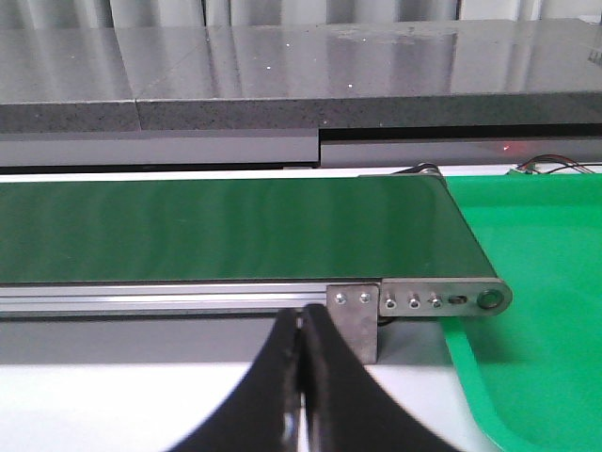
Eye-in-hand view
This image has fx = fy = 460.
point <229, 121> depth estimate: 56.7 cm
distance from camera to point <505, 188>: 49.3 cm
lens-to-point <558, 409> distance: 28.6 cm
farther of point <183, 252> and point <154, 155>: Point <154, 155>
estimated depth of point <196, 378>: 31.9 cm
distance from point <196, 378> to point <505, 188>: 36.5 cm
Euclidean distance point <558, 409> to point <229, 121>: 43.9 cm
